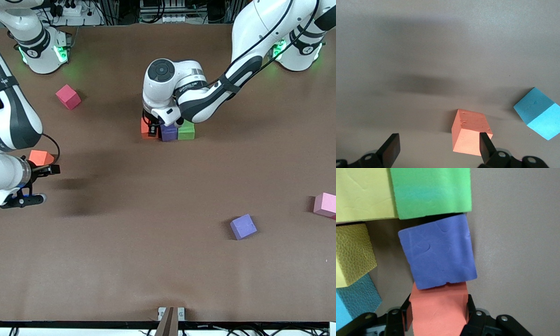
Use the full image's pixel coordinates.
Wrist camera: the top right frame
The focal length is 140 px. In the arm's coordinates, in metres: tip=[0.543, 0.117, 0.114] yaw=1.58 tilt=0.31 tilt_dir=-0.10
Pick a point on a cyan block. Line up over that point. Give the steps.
Cyan block: pixel (540, 114)
Spot straight below the gripper: (444, 89)
Gap right in the picture ≈ 0.165 m
Gap up in the picture ≈ -0.018 m
Picture right, in the arm's axes = (cos(yaw), sin(yaw)) = (cos(1.58), sin(1.58)) = (-0.009, 1.000)
Picture up, in the arm's axes = (-sin(yaw), cos(yaw)) = (-1.000, -0.009)
Move = gap right × picture right + gap up × picture up = 0.165 × (-0.009, 1.000) + (-0.018) × (-1.000, -0.009) = (0.017, 0.165) m
Target = tip + move = (0.543, 0.117) + (0.017, 0.165) = (0.560, 0.282) m
Length of the move = √(0.017² + 0.165²) = 0.166 m
Lined up to begin with (within 0.02 m)? 0.166 ≥ 0.02, so no
